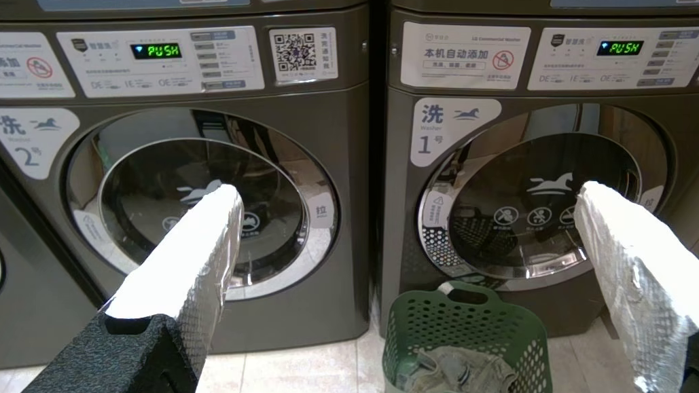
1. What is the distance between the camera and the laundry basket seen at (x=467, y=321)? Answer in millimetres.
1137 mm.
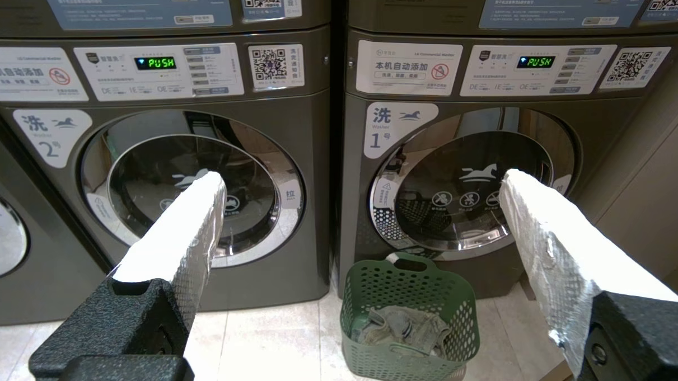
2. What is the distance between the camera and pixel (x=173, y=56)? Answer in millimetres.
647 mm.
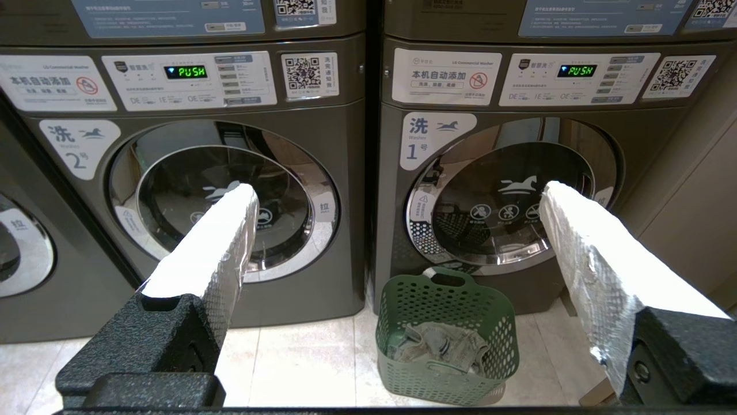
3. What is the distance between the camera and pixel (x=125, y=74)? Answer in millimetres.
651 mm.
